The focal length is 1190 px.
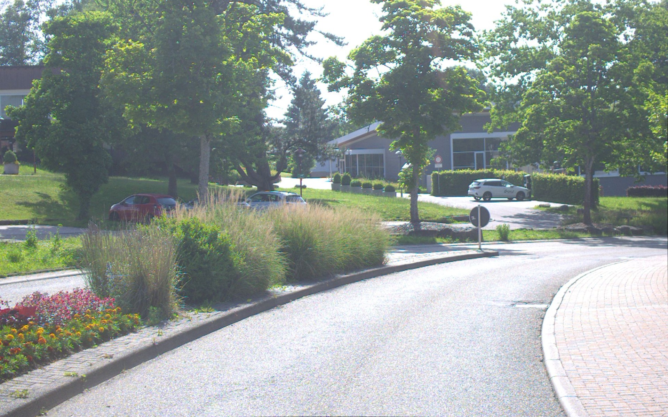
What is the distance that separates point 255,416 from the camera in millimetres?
8289

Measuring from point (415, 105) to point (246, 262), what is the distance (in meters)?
29.2

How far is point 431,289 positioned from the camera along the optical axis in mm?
19678

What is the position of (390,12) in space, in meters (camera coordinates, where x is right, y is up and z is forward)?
(2.24, 7.34, 45.86)

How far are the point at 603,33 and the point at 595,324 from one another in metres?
44.3

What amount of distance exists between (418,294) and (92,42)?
35099mm

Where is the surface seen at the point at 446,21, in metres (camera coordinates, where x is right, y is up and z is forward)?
(4.11, 6.48, 42.58)

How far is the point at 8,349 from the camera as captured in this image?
928cm

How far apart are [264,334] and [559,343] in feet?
10.5

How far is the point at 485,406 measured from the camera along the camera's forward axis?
8.56 metres

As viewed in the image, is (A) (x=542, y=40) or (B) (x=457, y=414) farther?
(A) (x=542, y=40)

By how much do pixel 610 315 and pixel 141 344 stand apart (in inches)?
253

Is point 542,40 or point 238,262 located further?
point 542,40

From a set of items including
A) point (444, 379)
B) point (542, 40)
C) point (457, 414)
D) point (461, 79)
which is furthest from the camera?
point (542, 40)

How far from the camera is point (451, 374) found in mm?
10196

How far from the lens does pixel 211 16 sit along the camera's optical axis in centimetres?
2970

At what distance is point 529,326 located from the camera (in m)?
14.0

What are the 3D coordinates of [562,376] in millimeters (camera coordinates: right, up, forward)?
(1921, -1426, 9918)

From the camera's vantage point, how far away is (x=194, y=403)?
8.77m

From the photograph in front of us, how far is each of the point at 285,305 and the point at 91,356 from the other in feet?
18.7

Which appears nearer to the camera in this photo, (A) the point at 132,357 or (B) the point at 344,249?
(A) the point at 132,357

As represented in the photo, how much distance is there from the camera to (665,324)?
44.0 ft

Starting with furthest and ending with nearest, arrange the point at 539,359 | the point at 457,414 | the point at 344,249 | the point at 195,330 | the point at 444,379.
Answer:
the point at 344,249 → the point at 195,330 → the point at 539,359 → the point at 444,379 → the point at 457,414
